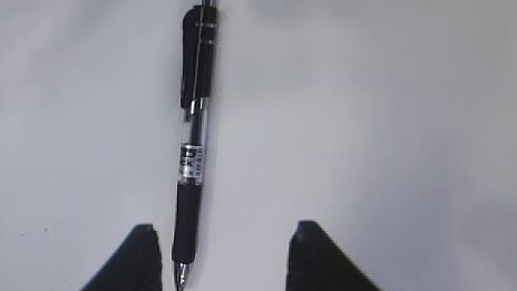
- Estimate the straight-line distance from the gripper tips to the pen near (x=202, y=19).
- 155 mm
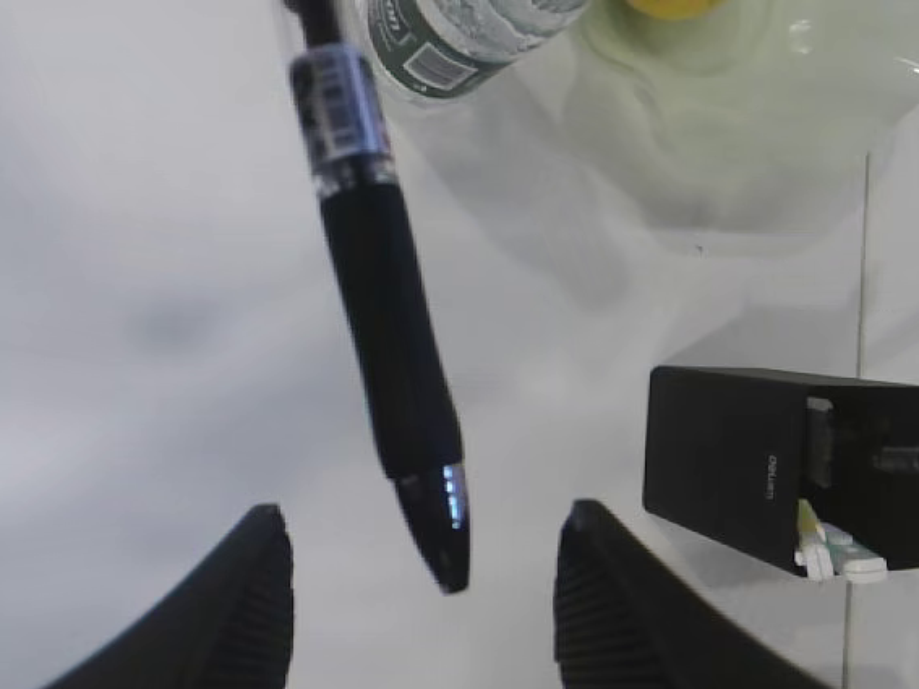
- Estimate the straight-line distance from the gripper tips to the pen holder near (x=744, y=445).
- 254 mm
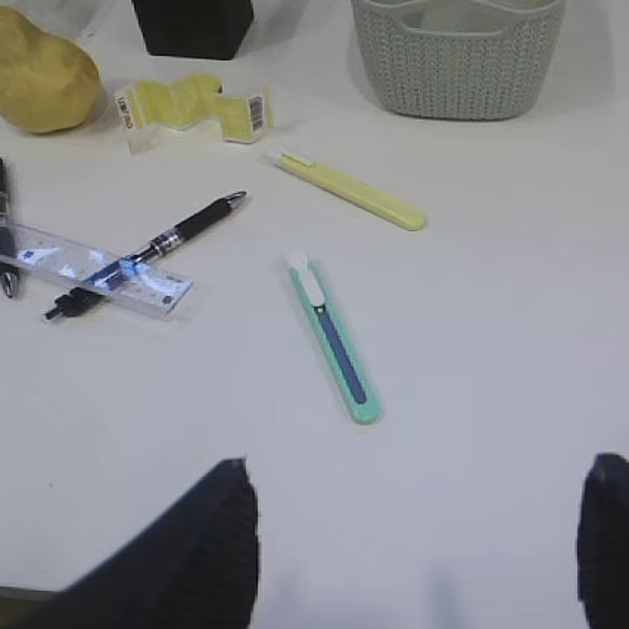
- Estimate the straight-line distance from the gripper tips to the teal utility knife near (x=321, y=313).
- 305 mm
